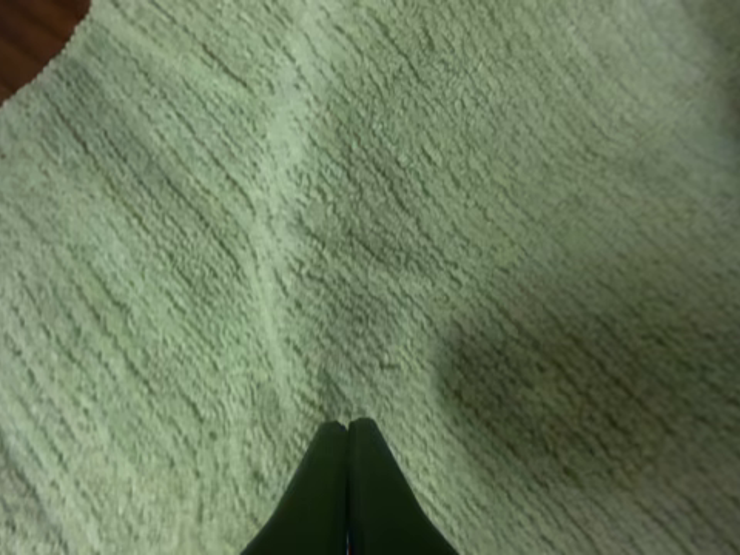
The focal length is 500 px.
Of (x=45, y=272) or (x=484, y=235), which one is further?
(x=45, y=272)

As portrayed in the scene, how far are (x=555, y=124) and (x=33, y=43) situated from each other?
16.9 cm

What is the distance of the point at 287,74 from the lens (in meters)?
0.145

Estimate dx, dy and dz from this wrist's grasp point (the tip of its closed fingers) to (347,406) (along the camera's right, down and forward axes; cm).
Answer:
(0.0, 0.1, 4.1)

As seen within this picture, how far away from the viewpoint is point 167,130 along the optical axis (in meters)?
0.151

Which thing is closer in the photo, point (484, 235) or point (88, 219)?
point (484, 235)

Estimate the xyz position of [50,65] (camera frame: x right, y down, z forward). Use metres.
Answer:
(-0.106, -0.071, 0.159)

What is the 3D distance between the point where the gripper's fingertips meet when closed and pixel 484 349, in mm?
53

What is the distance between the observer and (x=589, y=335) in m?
0.127

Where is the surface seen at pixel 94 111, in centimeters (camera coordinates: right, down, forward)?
(-8.9, -5.3, 15.5)

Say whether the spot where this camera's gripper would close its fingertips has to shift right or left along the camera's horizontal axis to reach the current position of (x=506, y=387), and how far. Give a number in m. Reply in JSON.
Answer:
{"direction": "right", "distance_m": 0.040}

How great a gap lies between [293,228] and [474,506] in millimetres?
88

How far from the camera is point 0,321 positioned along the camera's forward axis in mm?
157

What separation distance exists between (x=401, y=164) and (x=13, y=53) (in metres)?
0.140

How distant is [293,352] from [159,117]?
84mm

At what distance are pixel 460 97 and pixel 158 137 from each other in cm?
9.1

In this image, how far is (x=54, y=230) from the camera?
15.5cm

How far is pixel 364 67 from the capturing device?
14.1cm

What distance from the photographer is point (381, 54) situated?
14.0cm

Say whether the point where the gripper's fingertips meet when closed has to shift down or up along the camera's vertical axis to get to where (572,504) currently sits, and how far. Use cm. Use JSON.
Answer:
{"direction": "down", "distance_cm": 2.1}

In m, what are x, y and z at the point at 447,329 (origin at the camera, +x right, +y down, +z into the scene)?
(0.020, 0.014, 0.133)

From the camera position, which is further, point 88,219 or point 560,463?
point 88,219

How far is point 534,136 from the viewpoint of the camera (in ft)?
0.434

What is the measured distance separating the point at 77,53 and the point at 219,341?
0.107m

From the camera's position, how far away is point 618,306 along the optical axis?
126 mm
